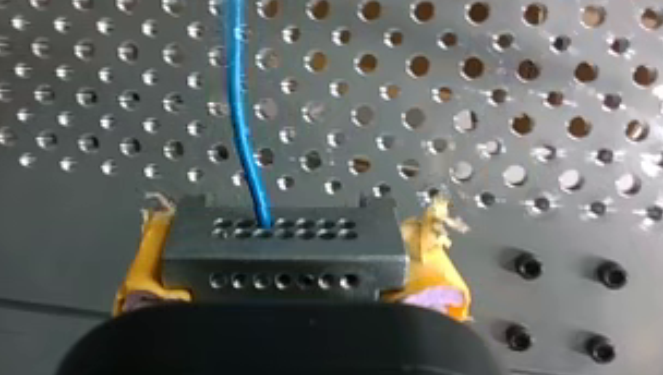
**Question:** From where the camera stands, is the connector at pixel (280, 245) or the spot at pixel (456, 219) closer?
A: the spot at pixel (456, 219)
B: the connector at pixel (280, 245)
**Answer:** B

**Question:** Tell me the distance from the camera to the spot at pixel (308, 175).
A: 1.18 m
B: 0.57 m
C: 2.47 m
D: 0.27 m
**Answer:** D

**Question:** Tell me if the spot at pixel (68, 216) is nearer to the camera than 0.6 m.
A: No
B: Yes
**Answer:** B

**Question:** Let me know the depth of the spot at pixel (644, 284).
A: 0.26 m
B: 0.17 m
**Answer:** A

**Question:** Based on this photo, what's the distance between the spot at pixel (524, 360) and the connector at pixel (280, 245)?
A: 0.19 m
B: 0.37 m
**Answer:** A

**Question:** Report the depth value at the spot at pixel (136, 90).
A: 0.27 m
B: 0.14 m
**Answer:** A

